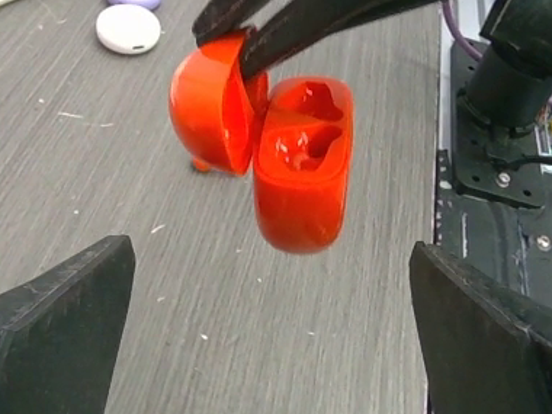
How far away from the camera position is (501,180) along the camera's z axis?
1.387 ft

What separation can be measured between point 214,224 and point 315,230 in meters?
0.246

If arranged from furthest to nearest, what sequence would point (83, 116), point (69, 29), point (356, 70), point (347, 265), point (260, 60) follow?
point (356, 70) → point (69, 29) → point (83, 116) → point (347, 265) → point (260, 60)

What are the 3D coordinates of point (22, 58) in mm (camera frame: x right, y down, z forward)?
(-190, -111, 421)

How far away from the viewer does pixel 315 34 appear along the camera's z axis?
0.114 meters

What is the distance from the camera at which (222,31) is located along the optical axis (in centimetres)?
12.6

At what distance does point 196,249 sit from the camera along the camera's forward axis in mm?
348

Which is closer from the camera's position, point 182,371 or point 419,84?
point 182,371

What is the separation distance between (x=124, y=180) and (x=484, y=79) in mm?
282

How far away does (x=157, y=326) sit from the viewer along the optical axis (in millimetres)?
313

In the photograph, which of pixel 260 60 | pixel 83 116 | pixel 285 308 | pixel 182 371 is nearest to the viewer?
pixel 260 60

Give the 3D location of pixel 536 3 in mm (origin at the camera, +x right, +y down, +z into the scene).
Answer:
(170, -132, 363)

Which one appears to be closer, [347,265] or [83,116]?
[347,265]

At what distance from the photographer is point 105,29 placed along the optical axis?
437 millimetres

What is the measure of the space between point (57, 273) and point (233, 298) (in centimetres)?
22.2

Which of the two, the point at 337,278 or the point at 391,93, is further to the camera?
the point at 391,93

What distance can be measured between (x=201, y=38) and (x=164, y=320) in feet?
0.714

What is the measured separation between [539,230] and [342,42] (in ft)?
0.769

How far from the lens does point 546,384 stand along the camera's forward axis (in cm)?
7.6

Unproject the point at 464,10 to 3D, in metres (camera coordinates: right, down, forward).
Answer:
(0.197, -0.206, 0.587)

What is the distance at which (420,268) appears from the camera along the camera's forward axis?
0.139 meters

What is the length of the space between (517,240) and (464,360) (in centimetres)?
32.2

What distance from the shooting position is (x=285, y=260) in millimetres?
355
